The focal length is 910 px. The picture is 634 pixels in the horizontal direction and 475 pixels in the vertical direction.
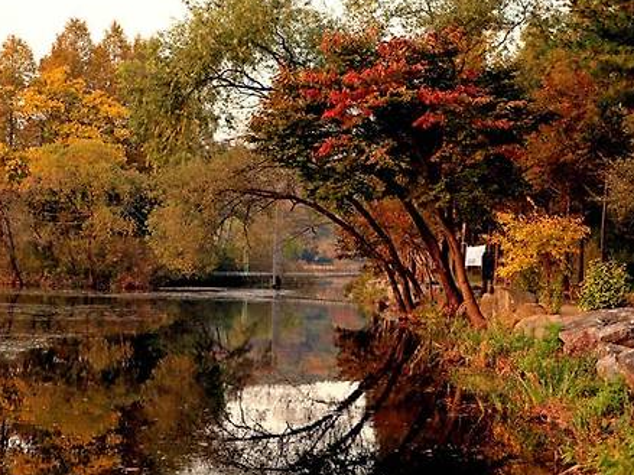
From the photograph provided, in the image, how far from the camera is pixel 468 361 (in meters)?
23.4

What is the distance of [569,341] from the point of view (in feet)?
60.6

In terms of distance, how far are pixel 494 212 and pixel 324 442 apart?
17.2 m

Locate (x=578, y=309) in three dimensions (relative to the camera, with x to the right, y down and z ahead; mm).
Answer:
(7679, 2133, 27377)

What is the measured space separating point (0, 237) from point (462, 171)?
45.3 meters

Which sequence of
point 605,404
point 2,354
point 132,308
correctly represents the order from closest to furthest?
point 605,404 < point 2,354 < point 132,308

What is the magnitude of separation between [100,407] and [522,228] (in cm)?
1588

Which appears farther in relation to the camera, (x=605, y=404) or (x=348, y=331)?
(x=348, y=331)

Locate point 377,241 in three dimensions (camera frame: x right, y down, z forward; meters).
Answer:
(2.78, 0.20, 42.38)

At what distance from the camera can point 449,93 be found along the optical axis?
24030 millimetres

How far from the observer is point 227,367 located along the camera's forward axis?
2517 cm

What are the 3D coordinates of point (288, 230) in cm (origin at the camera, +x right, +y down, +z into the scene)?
(-219, -54, 6910)

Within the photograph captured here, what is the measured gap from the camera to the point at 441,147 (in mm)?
25591

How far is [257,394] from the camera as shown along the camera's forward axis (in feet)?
67.3

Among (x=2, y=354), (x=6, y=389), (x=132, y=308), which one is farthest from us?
(x=132, y=308)

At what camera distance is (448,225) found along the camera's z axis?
90.0 feet

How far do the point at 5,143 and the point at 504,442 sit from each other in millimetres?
58132

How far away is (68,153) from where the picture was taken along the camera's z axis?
5941 cm

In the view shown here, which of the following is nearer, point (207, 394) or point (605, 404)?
point (605, 404)

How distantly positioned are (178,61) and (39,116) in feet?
125

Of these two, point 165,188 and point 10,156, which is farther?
point 10,156

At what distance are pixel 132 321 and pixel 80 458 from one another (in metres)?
24.0

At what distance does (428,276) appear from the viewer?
45.6 m
